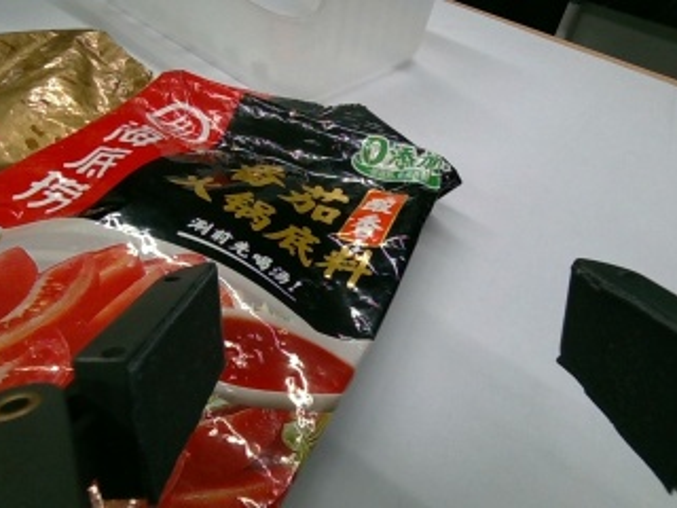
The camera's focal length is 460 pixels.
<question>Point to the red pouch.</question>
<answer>(254, 212)</answer>
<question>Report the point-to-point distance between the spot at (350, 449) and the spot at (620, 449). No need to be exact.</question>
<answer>90 mm</answer>
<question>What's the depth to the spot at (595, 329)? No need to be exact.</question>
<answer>84 mm</answer>
